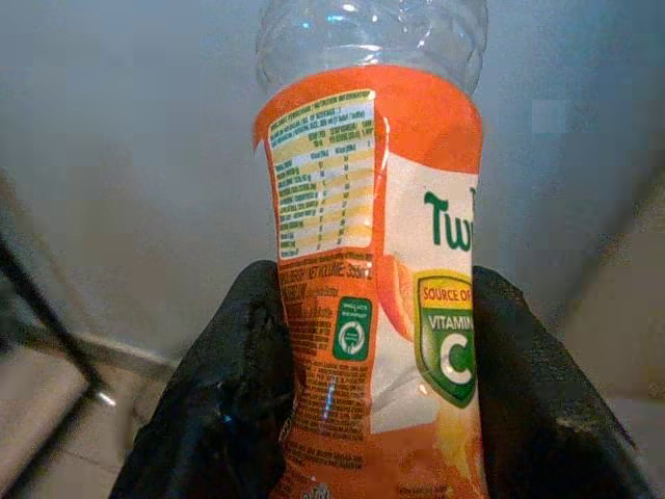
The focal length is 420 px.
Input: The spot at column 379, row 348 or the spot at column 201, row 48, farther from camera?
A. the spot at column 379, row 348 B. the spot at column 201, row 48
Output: B
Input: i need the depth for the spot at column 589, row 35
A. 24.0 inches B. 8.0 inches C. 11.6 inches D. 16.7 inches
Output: C
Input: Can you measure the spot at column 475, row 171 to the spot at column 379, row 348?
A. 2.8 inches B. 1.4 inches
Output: B
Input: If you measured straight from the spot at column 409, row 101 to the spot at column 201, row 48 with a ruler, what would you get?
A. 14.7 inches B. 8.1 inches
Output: A
